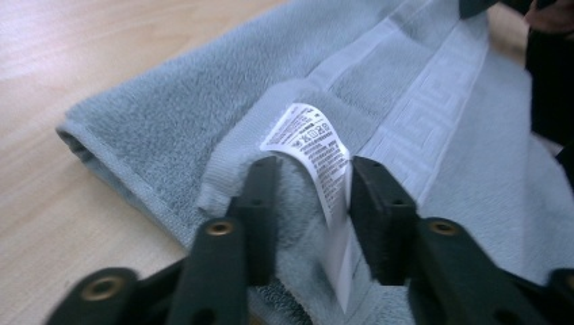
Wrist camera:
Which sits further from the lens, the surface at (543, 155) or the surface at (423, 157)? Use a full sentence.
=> As for the surface at (423, 157) and the surface at (543, 155), the farther away is the surface at (543, 155).
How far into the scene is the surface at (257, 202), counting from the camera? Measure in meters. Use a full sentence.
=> The surface at (257, 202) appears at a camera distance of 0.076 m.
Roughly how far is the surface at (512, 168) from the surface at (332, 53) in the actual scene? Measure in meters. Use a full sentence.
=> The distance of the surface at (512, 168) from the surface at (332, 53) is about 0.153 m.
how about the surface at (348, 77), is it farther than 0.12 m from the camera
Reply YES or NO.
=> YES
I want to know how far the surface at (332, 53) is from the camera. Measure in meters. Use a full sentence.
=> The distance between the camera and the surface at (332, 53) comes out to 0.217 m.
